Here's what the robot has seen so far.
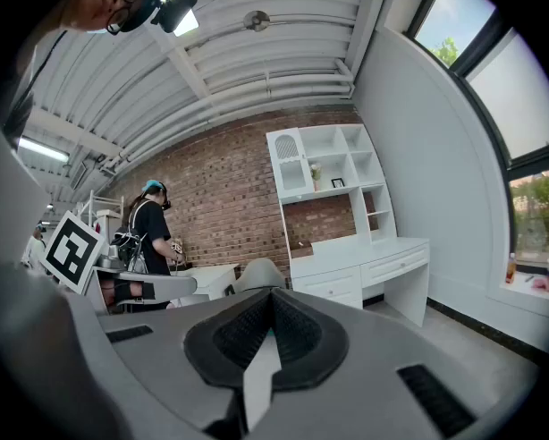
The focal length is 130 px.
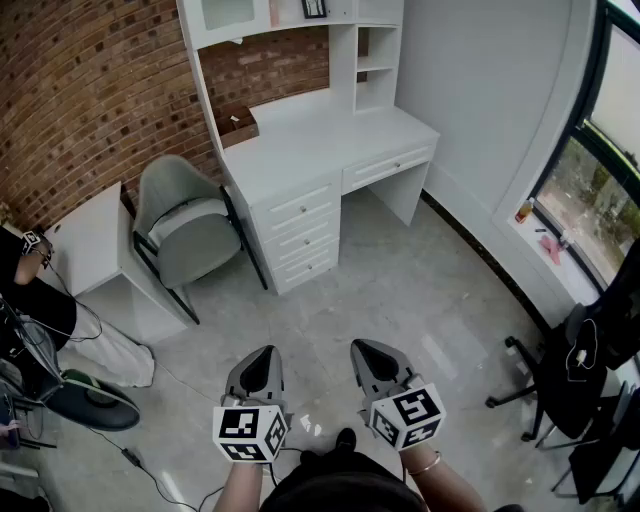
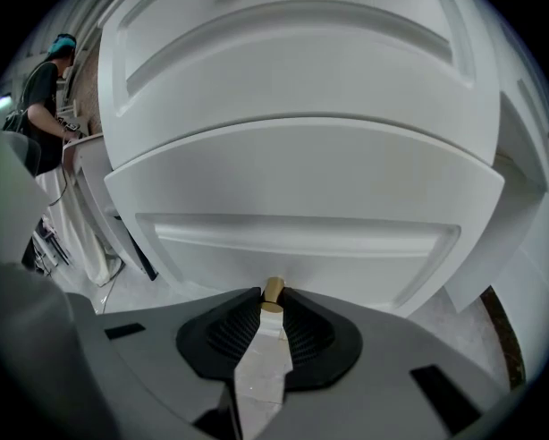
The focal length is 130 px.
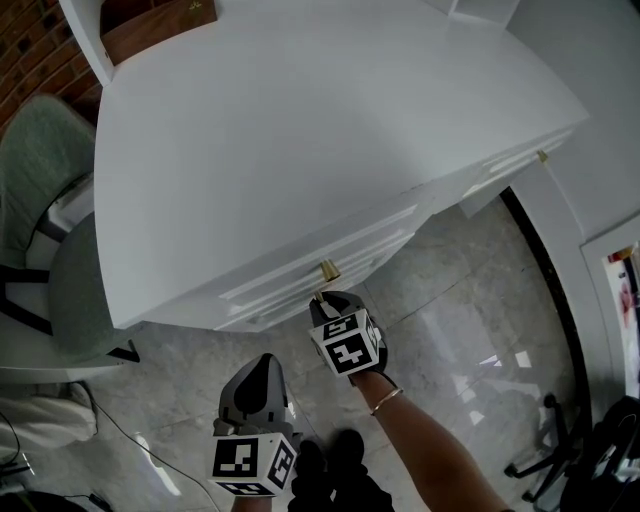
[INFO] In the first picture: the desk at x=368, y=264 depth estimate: 0.7 m
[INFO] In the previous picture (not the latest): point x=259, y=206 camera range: 0.1 m
